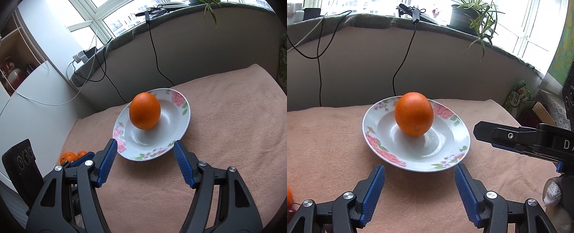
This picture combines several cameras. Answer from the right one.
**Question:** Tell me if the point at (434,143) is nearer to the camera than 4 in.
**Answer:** nope

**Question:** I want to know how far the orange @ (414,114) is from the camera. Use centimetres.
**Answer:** 21.3

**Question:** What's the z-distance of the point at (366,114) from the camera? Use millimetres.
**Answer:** 225

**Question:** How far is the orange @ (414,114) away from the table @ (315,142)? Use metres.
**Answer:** 0.171

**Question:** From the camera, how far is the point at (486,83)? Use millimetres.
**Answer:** 652

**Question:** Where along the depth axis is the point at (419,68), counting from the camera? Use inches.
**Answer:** 17.9

